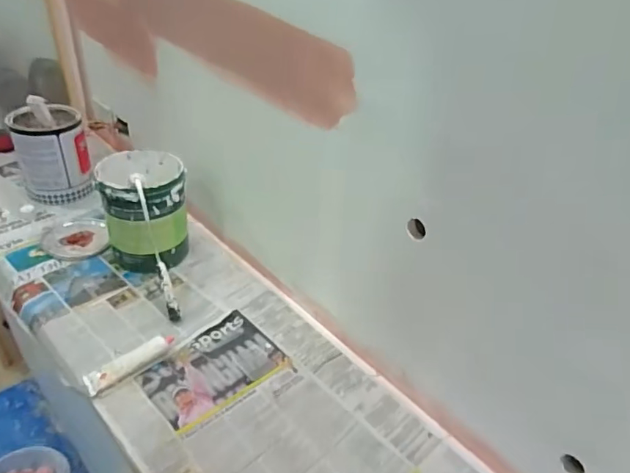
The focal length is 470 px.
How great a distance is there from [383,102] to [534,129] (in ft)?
0.685

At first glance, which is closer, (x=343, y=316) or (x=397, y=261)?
(x=397, y=261)

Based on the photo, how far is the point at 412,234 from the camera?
0.709 meters

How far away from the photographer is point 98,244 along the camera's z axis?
115.2 cm

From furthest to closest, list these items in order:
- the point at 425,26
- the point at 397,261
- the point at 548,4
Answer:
1. the point at 397,261
2. the point at 425,26
3. the point at 548,4

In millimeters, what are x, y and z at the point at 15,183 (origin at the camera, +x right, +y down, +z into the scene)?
(-817, -145, 1317)

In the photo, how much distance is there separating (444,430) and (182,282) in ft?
1.997

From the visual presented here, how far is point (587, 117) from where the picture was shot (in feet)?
1.836

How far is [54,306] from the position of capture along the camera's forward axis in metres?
0.956

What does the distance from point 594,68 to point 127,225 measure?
0.858m

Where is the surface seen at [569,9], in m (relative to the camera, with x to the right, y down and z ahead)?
(0.305, -0.271, 0.561)

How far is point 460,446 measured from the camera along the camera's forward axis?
2.551 feet

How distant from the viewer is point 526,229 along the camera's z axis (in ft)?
2.056

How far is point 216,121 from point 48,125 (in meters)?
0.438

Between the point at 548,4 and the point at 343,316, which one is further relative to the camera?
the point at 343,316

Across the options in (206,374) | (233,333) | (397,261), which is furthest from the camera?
(233,333)

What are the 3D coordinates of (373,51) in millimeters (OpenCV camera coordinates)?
(84, -263, 672)

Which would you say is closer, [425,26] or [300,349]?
[425,26]

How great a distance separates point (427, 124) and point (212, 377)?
0.560 m

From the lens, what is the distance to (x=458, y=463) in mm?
753

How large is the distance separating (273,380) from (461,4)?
0.665 metres

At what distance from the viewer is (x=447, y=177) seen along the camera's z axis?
67.7 centimetres

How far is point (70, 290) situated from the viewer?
39.97 inches
